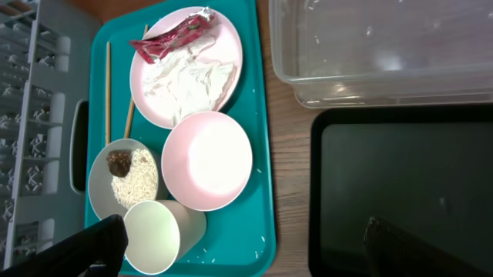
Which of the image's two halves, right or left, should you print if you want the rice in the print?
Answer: Left.
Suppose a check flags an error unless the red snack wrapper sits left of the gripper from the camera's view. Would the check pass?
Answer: Yes.
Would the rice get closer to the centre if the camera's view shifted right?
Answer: No.
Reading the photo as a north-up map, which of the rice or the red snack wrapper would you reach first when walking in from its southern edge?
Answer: The rice.
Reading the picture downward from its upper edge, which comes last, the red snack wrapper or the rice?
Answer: The rice.
